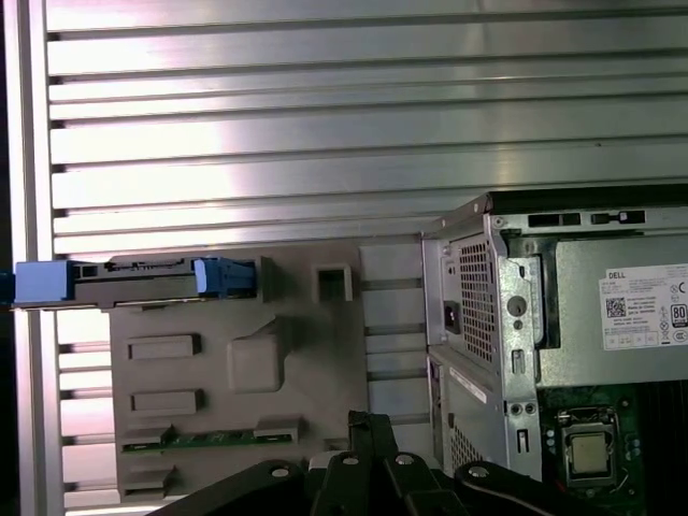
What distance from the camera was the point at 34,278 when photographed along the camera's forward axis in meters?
0.213

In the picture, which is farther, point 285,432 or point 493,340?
point 285,432

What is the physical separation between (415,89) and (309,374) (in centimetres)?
27.0

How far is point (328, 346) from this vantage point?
0.367 meters

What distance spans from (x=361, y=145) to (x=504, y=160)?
0.425 ft

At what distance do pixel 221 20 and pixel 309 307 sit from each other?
268 millimetres

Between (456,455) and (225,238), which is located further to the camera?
(225,238)

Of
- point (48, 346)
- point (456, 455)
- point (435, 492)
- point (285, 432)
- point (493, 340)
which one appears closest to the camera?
point (435, 492)

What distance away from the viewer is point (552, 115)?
0.384 meters

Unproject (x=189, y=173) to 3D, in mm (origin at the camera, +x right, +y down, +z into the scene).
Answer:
(-137, -79, 375)

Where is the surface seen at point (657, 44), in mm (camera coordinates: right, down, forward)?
(288, -202, 388)

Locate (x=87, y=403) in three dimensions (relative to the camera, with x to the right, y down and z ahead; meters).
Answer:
(-0.223, 0.122, 0.366)

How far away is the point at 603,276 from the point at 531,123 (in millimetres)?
215

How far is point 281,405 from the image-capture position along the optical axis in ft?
1.193

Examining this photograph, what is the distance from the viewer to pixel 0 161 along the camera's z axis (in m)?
0.378

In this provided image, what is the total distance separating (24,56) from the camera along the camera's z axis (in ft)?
1.232

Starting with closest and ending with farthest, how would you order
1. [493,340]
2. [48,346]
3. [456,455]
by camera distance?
1. [493,340]
2. [456,455]
3. [48,346]

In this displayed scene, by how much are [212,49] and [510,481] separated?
40.1cm

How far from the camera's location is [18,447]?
363mm

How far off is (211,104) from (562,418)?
1.335 feet

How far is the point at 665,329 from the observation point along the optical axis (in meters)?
0.220

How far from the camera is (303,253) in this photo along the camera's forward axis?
1.214 feet

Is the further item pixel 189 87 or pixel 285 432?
pixel 189 87
